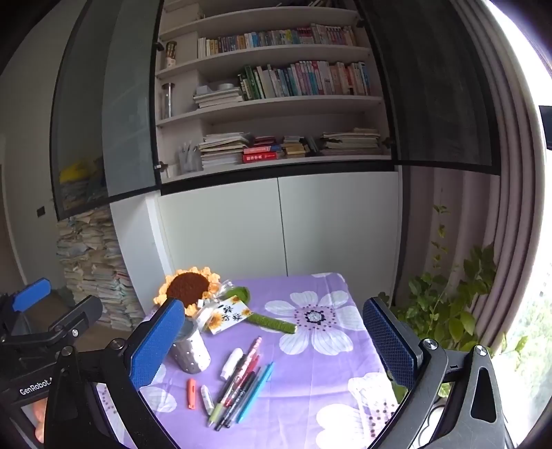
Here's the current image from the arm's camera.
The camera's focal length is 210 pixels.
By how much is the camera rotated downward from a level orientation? About 15°
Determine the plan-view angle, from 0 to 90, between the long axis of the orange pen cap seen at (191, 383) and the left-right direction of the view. About 79°
